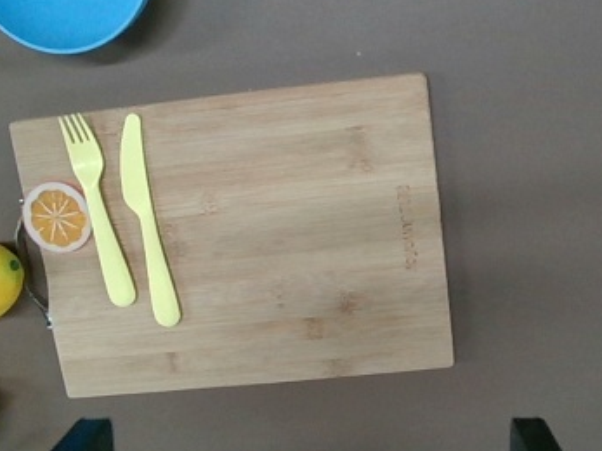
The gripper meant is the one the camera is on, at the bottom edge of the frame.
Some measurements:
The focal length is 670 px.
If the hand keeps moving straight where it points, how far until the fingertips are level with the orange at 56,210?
Around 14.7 inches forward.

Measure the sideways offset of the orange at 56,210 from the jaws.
9.1 inches left to line up with the orange at 56,210.

